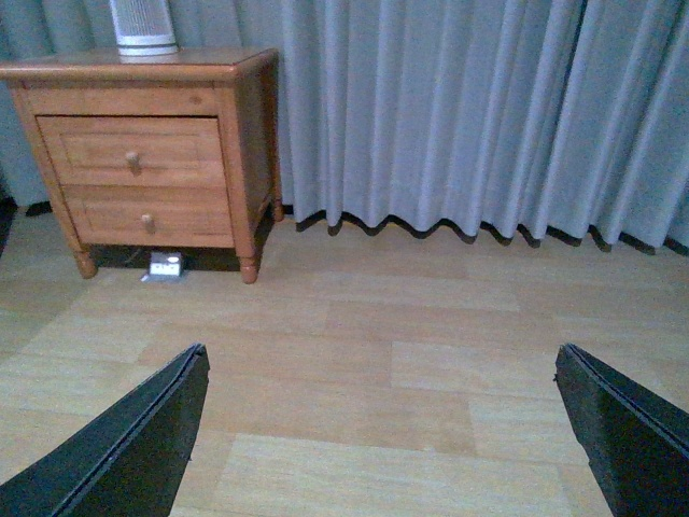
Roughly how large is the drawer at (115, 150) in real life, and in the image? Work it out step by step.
Actual size ≈ 36.0 cm
Opposite edges: (48, 150), (220, 152)
Apparent size = √((220 - 48)² + (152 - 150)²) = 172 px
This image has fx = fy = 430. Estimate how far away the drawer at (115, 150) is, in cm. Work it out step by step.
Distance = focal length · actual size / apparent size = 430 · 36.0 / 172 = 90.0 cm
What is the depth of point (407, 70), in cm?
99.3
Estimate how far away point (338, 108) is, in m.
1.03
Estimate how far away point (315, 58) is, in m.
0.99
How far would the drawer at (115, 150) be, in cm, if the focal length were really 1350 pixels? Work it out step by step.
Distance = focal length · actual size / apparent size = 1350 · 36.0 / 172 = 282.6 cm
